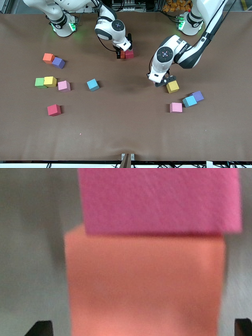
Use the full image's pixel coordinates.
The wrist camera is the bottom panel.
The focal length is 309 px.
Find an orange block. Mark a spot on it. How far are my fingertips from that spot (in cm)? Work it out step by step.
Where the fingertips would meet: pixel (144, 322), depth ≈ 16.4 cm
Orange block: pixel (144, 305), depth ≈ 13.0 cm
Ahead = object depth - fingertip depth = 13.0 - 16.4 = -3.4 cm
Right of the fingertips ≈ 0.2 cm
Down from the fingertips ≈ -2.0 cm
Total distance = sqrt(ahead^2 + right^2 + down^2) = sqrt((-3.4)^2 + 0.2^2 + (-2.0)^2) = 3.9 cm
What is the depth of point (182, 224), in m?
0.116
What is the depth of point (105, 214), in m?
0.120
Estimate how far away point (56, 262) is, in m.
0.187
